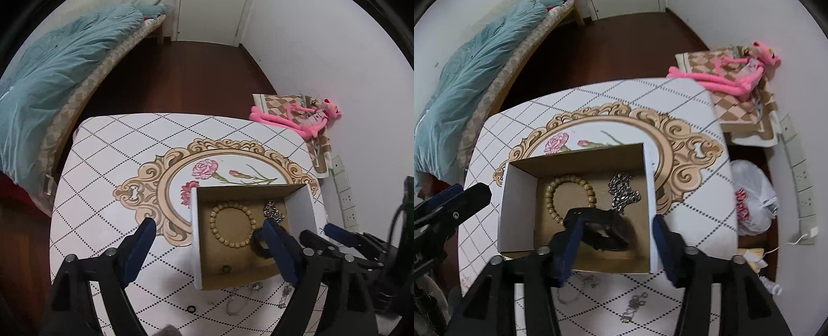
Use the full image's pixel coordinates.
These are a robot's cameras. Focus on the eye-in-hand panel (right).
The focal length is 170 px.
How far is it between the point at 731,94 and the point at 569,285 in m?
0.739

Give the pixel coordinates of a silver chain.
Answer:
(624, 193)

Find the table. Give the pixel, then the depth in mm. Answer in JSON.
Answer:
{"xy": [705, 224], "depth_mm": 183}

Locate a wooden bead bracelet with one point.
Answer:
(571, 198)

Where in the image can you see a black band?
[603,229]

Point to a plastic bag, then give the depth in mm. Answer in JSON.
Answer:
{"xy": [751, 203], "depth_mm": 397}

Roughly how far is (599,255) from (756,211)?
1.620 ft

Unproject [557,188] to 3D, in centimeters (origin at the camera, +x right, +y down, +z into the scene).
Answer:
(-9.3, 3.0, 23.4)

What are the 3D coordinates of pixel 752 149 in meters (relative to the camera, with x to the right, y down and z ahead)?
(0.584, -0.089, 0.575)

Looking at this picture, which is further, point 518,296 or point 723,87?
point 723,87

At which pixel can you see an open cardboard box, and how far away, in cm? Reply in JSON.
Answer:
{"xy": [649, 175], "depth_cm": 14.6}

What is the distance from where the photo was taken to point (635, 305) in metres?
0.160

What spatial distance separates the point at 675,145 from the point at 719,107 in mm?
423

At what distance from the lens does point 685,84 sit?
26.8cm

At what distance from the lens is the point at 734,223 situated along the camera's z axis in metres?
0.175

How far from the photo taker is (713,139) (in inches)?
8.70

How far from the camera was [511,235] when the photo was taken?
17.0 centimetres

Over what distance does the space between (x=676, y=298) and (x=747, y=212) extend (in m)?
0.399

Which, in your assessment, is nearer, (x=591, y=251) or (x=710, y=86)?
(x=591, y=251)

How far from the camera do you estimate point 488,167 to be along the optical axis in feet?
0.949

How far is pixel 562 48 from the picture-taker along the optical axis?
129.2 centimetres

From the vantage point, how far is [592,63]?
1.070m
